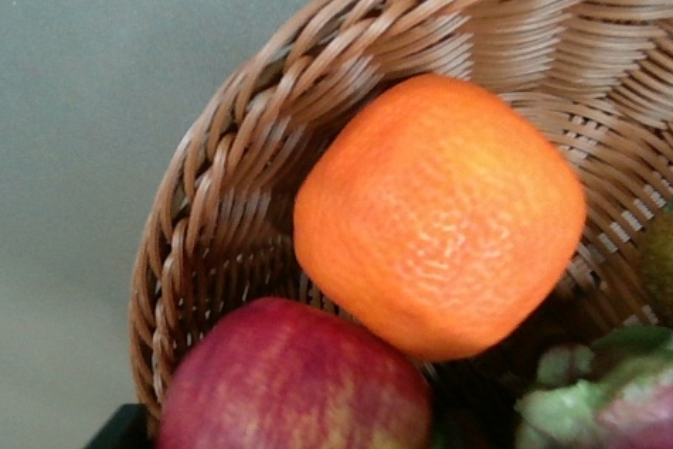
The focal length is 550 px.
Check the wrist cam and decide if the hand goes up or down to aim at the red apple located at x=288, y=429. up
